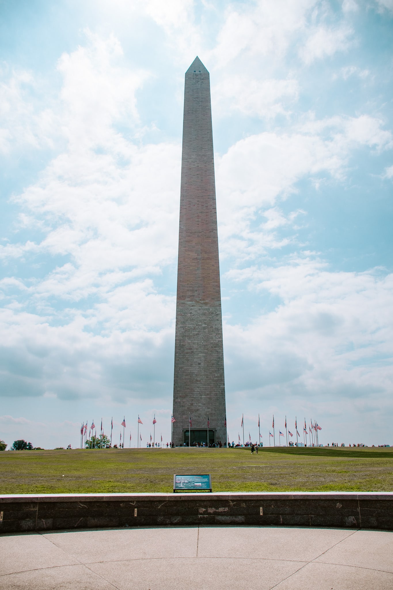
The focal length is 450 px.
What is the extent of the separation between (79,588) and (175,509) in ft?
10.5

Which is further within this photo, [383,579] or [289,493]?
[289,493]

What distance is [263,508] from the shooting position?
7891 mm

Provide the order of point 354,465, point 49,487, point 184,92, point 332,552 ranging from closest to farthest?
1. point 332,552
2. point 49,487
3. point 354,465
4. point 184,92

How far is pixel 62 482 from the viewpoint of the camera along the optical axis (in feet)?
48.1

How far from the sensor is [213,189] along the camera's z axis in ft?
186

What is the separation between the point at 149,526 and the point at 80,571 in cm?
247

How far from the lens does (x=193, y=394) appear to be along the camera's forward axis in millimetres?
49781

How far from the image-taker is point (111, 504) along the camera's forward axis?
25.7 ft

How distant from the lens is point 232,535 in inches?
282

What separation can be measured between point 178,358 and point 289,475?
35249mm

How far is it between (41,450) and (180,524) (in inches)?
1537

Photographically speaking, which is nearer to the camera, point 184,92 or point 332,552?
point 332,552

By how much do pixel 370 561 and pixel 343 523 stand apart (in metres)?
2.01

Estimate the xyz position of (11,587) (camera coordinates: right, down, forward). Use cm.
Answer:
(-200, 317, 485)

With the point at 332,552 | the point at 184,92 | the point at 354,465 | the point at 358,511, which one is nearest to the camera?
the point at 332,552

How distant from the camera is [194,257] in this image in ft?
177

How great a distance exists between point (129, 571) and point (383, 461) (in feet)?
70.1

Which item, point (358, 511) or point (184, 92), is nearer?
point (358, 511)

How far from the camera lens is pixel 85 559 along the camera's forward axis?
589cm

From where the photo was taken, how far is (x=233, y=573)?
17.6 feet

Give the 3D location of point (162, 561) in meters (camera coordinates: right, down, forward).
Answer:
(-0.45, 3.47, 5.83)

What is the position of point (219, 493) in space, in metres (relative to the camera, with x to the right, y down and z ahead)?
(0.43, 3.63, 8.20)
